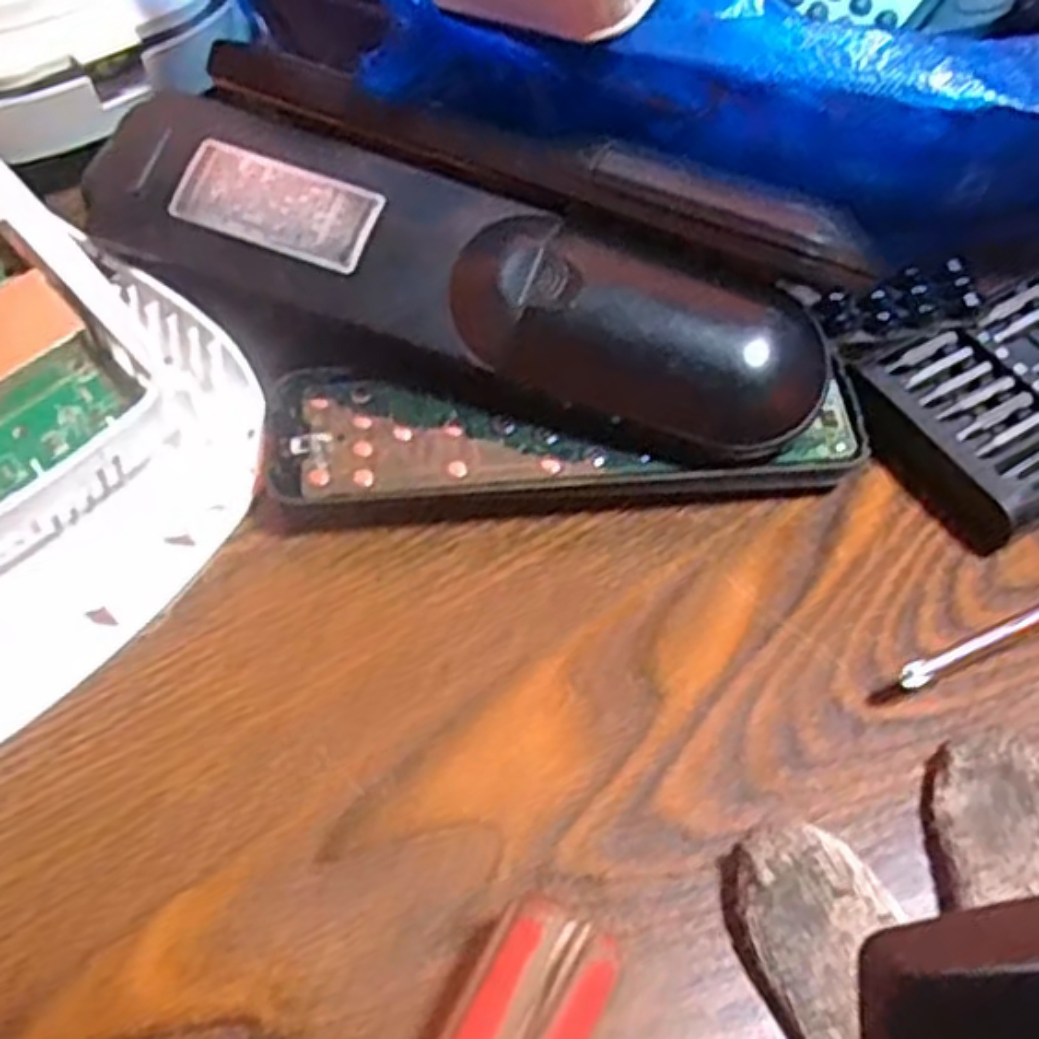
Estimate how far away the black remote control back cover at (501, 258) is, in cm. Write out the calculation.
Edges: (89, 163), (819, 400)
Actual size ~ 20.6 cm
Size in the image = sqrt((819 - 89)**2 + (400 - 163)**2) = 768 px
Focal length ~ 1110 px
Depth = focal length * actual size / size in the image = 1110 * 20.6 / 768 = 29.8 cm
